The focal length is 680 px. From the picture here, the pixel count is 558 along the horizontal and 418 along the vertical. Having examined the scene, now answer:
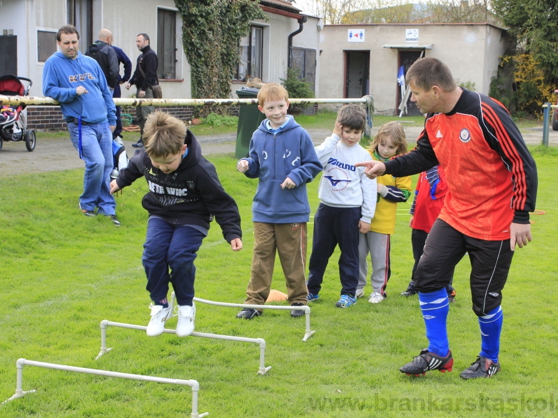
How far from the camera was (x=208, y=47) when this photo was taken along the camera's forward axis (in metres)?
20.8

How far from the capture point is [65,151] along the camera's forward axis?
12918 mm

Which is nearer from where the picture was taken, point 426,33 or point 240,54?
point 240,54

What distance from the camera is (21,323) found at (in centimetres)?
542

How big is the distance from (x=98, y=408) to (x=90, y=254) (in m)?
4.03

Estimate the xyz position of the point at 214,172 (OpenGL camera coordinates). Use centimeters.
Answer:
(-42, 24, -453)

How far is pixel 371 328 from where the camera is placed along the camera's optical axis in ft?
18.0

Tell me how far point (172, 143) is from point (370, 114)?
1304 centimetres

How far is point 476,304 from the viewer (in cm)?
441

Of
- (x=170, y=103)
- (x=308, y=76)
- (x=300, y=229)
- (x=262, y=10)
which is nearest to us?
(x=300, y=229)

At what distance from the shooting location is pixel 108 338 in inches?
201

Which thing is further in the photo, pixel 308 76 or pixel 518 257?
pixel 308 76

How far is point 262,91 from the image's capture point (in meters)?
5.53

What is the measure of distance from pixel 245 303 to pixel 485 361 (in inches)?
85.7

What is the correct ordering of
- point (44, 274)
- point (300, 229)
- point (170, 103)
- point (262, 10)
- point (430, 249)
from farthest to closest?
point (262, 10) > point (170, 103) > point (44, 274) > point (300, 229) > point (430, 249)

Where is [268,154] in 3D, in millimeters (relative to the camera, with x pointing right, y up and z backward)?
(-88, 454, -5663)

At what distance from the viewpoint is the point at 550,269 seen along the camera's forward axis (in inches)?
297

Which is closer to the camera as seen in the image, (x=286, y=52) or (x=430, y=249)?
(x=430, y=249)

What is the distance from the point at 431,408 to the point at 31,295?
153 inches

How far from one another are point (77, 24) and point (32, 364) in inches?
557

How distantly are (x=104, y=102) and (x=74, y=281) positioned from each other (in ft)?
9.33

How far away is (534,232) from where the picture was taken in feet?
31.3

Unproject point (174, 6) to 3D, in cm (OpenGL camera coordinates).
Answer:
(-303, 587, -1978)
